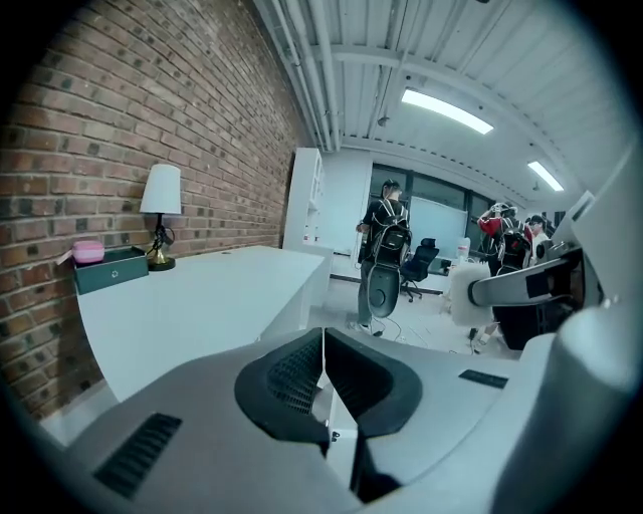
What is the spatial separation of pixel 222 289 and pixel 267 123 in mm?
1458

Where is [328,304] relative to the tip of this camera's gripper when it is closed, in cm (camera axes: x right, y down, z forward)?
(6.6, 67.5, 199.8)

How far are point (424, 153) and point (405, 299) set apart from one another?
326.2cm

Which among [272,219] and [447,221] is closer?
[272,219]

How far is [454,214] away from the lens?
314.0 centimetres

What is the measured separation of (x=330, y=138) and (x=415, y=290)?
11.730 feet

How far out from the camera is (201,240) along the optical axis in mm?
750

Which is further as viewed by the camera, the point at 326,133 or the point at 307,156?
the point at 326,133

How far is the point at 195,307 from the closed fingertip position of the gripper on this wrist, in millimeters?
392

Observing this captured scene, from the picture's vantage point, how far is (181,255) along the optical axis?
24.49 inches

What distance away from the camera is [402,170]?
10.396 feet

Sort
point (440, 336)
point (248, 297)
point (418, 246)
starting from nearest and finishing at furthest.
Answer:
point (248, 297) < point (440, 336) < point (418, 246)

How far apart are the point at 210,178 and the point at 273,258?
2.080ft

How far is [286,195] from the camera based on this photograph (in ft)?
6.29

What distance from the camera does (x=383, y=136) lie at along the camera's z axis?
256.9cm

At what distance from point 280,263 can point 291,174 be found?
1.58 metres

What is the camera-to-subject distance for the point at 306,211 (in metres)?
1.85

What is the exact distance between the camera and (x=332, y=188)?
2.99 m

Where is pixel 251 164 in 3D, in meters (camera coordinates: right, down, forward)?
(-0.575, -0.728, 1.058)

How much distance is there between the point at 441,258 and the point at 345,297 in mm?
2801

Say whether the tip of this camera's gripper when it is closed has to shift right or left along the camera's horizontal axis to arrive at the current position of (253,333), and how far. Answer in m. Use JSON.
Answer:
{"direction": "left", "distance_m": 0.153}

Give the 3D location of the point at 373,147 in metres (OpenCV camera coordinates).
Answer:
(1.081, -2.303, 2.780)

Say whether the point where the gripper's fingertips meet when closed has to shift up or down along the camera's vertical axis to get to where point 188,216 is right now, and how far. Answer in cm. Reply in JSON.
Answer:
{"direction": "up", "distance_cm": 25.1}

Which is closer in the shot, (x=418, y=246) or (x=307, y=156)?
(x=307, y=156)

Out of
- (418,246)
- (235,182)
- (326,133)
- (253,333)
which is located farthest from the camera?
(418,246)

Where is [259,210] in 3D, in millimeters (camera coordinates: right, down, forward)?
(-595, -413, 1341)

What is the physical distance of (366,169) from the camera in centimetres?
290.2
